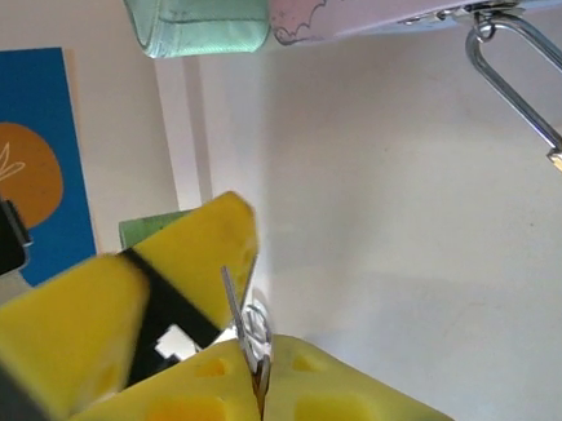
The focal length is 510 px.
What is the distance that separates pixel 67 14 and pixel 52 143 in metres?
0.205

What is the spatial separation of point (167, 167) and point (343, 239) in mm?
520

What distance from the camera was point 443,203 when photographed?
0.249 m

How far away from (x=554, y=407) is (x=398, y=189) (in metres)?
0.122

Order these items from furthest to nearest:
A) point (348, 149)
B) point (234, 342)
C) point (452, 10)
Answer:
point (348, 149)
point (452, 10)
point (234, 342)

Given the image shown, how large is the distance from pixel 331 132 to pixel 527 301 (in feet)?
0.529

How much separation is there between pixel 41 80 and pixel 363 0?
2.330ft

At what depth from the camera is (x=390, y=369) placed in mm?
319

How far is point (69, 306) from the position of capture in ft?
0.413

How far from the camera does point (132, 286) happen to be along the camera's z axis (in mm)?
133

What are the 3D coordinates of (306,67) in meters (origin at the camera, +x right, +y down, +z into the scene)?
(0.018, -0.098, 0.344)

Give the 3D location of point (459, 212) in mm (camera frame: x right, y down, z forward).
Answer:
(83, 1, 241)

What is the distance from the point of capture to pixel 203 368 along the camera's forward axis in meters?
0.080

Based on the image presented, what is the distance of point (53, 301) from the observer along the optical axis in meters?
0.125

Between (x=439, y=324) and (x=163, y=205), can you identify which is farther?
(x=163, y=205)

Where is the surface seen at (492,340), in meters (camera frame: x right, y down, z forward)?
(0.096, 0.059, 0.238)

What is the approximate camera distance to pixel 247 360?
0.083 m

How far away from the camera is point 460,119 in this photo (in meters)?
0.229

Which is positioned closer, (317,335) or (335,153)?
(335,153)

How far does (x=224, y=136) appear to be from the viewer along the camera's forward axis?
523 millimetres

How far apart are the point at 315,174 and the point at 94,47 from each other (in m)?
0.566

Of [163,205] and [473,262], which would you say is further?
[163,205]

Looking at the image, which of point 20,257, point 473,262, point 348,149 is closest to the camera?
point 20,257
